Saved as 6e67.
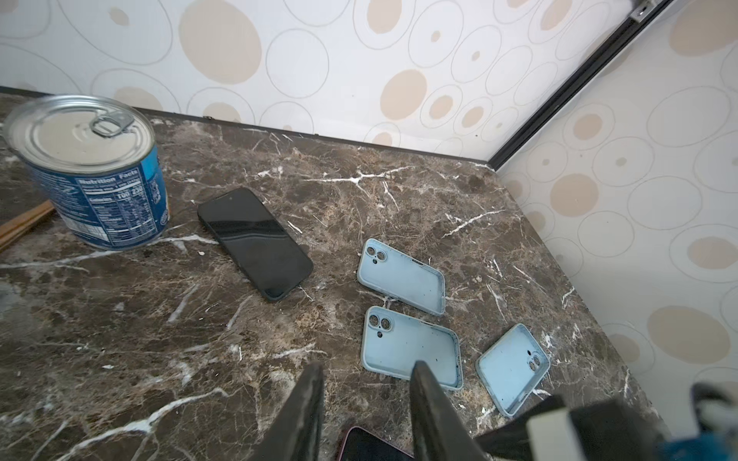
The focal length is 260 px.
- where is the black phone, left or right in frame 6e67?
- Left.
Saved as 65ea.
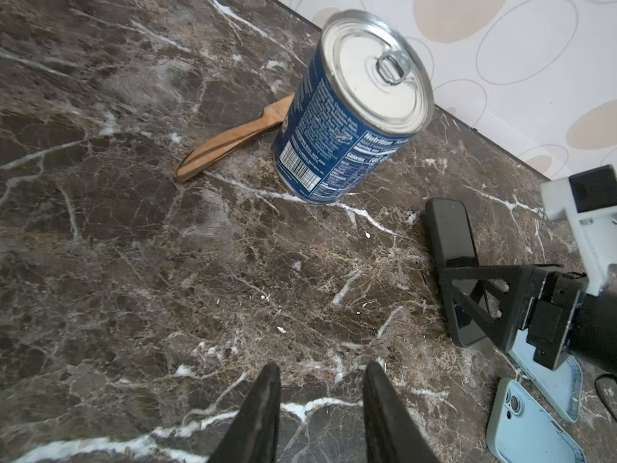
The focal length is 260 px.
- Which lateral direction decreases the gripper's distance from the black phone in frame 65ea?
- Right.
